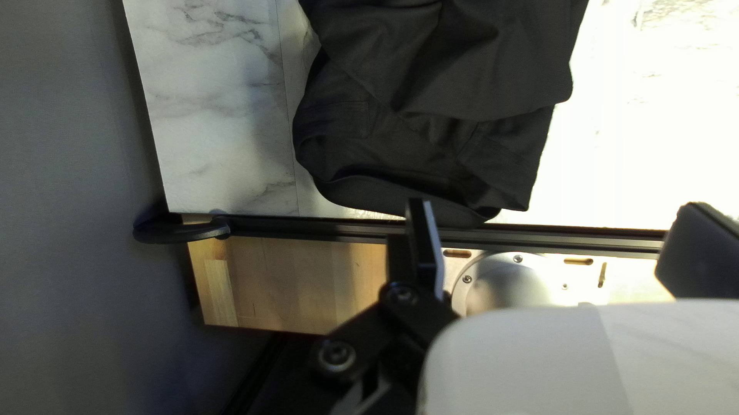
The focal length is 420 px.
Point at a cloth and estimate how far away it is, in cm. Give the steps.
Position in the image: (440, 81)
Opposite edges: (296, 113), (551, 113)
Size in the image = 551 - 296 = 255 px
Actual size ≈ 21.4 cm
Depth = focal length · actual size / size in the image = 420 · 21.4 / 255 = 35.2 cm
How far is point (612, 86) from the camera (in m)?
0.350
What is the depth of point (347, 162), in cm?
38.7
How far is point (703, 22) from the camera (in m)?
0.322
